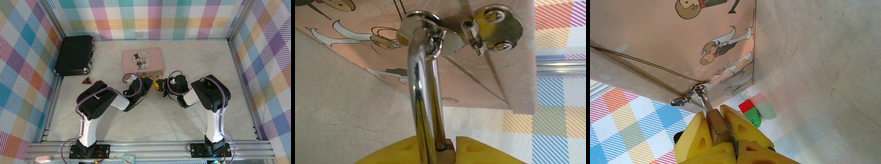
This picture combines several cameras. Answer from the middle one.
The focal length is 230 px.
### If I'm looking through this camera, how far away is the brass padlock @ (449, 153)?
~7.3 cm

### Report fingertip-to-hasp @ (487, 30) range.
~5.4 cm

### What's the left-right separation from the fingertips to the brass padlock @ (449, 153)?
Right by 0.3 cm

